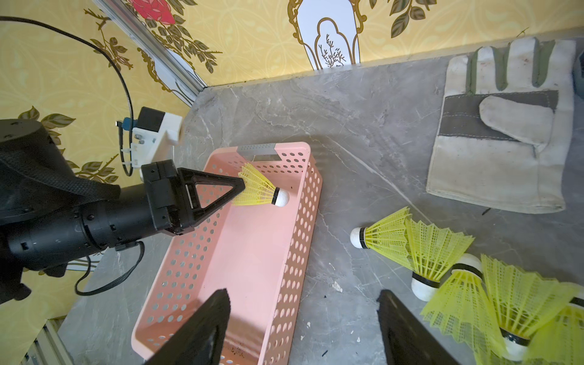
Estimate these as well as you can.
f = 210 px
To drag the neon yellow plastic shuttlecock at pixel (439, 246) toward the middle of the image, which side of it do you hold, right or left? Left.
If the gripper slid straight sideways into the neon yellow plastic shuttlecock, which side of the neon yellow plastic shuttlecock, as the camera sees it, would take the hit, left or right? Left.
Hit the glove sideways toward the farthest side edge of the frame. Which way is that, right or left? Left.
